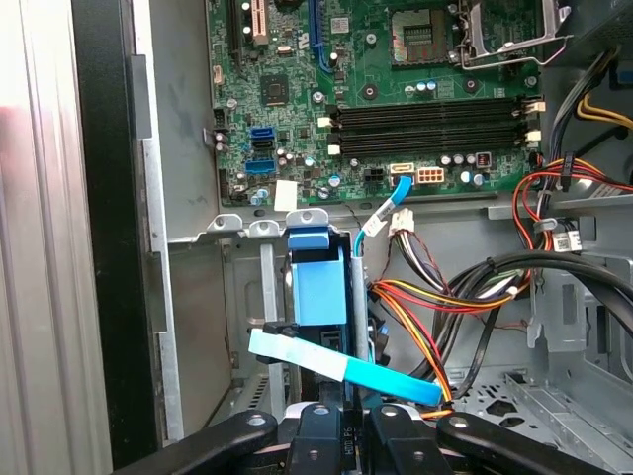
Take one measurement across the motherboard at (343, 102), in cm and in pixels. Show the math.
Actual size ≈ 24.0 cm
Edges: (213, 102), (533, 102)
Size in the image = 533 − 213 = 320 px
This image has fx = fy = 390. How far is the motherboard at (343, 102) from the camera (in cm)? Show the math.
Distance = focal length × actual size ÷ size in the image = 390 × 24.0 ÷ 320 = 29.2 cm
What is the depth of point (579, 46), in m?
0.27
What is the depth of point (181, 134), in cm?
24.5
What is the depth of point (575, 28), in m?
0.26
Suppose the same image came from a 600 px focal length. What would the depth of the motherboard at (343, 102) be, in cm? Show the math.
Distance = focal length × actual size ÷ size in the image = 600 × 24.0 ÷ 320 = 45.0 cm
